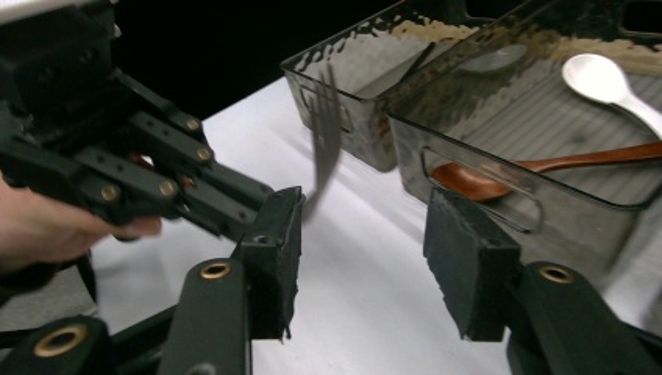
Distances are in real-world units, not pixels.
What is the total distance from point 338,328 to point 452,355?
6.8cm

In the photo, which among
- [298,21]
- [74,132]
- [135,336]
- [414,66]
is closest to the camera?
[135,336]

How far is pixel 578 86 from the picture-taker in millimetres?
298

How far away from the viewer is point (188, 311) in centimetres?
5.9

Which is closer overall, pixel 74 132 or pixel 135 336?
pixel 135 336

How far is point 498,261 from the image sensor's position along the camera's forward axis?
0.068 m

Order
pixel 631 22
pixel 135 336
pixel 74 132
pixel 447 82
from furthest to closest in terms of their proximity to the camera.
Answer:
pixel 631 22, pixel 447 82, pixel 74 132, pixel 135 336

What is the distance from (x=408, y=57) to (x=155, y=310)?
0.415 metres

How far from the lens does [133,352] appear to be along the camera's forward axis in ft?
0.209

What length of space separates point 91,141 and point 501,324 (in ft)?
0.609

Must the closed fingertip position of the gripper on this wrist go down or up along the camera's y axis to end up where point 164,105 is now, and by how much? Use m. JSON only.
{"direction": "up", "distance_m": 0.052}

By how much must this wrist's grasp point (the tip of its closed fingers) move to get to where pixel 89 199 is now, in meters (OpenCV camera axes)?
(-0.113, -0.002, 0.034)

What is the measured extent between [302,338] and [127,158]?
0.149m

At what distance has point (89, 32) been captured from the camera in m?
0.153

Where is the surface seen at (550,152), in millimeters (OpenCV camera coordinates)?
(175, -28, 269)

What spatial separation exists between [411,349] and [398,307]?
0.088 ft

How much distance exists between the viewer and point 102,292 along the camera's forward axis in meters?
0.300

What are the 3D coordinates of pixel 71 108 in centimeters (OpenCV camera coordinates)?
(-12.6, -3.8, 16.3)

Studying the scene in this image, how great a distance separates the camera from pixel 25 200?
163 millimetres

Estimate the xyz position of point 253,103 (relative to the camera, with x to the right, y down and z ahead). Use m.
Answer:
(-0.114, -0.124, 0.502)

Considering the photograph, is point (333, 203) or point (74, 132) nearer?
point (74, 132)

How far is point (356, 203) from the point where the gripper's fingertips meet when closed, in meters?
0.179

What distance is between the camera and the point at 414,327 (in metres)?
0.200

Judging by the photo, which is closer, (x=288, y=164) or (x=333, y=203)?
(x=333, y=203)

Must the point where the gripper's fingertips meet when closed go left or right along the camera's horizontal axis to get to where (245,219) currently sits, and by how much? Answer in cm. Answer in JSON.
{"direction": "left", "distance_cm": 4.7}

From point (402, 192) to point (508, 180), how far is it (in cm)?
11.2

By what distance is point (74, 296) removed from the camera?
303mm
